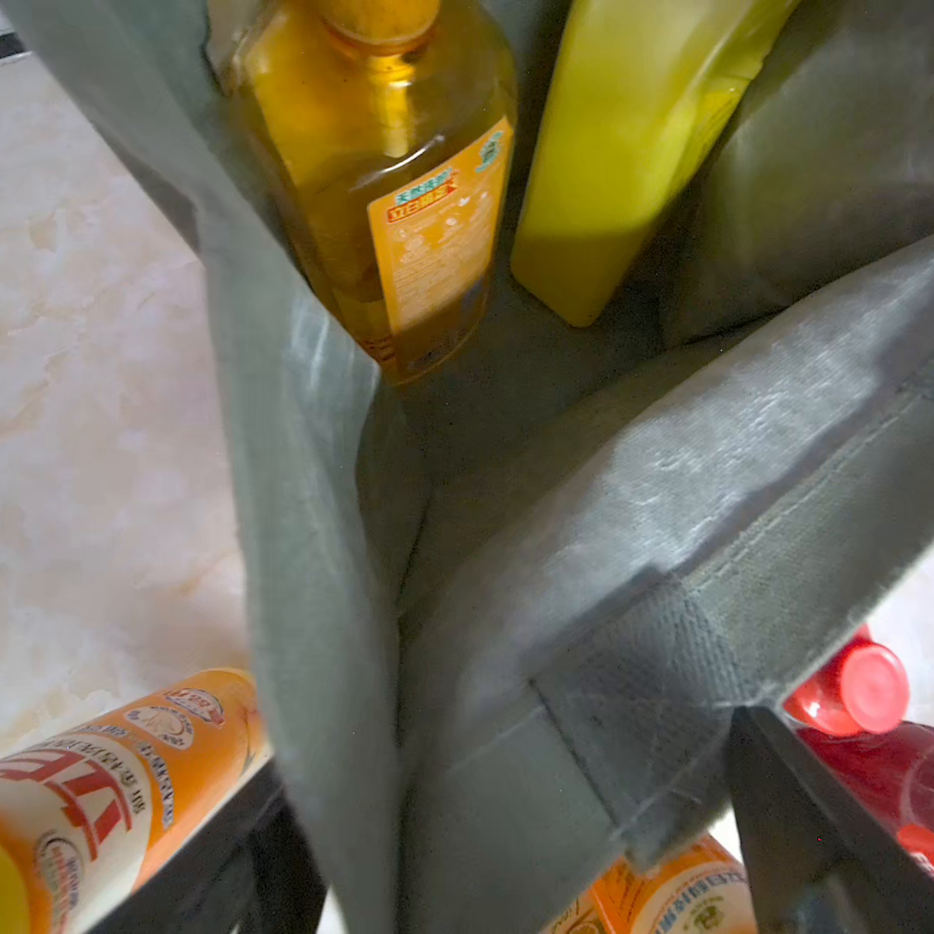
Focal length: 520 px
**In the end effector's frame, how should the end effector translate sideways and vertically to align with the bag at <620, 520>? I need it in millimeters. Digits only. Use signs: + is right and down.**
(+18, -26)

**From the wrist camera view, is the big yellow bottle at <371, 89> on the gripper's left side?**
Yes.

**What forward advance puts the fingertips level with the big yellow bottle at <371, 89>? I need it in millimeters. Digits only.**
119

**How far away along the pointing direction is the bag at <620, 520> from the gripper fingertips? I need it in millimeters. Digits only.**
29

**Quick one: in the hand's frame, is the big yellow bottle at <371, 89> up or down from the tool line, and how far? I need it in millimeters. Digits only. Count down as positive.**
-107

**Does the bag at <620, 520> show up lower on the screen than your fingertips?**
No.

